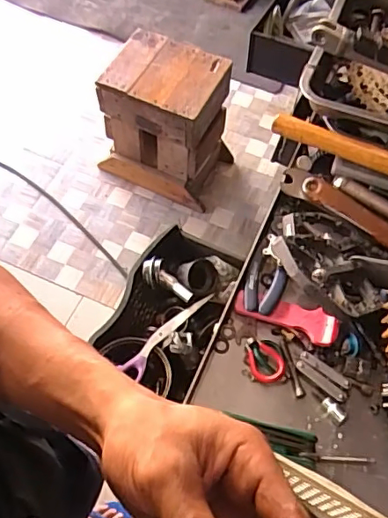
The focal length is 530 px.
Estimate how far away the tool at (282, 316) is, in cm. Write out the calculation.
Edges: (236, 294), (338, 335)
Real size across the view ≈ 12.6 cm
Apparent size = √((338 − 236)² + (335 − 294)²) = 110 px
Distance = focal length × real size ÷ apparent size = 530 × 12.6 ÷ 110 = 60.7 cm
